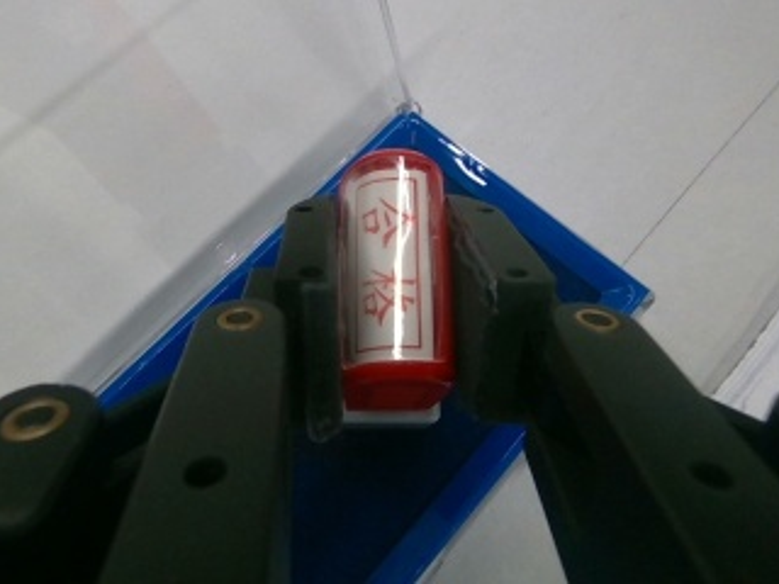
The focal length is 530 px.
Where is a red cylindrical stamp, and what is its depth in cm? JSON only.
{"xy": [393, 254], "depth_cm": 10.1}
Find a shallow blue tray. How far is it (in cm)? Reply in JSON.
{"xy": [393, 485], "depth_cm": 12.1}
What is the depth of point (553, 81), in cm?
17.3
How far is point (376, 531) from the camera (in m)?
0.118
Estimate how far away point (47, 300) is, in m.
0.152
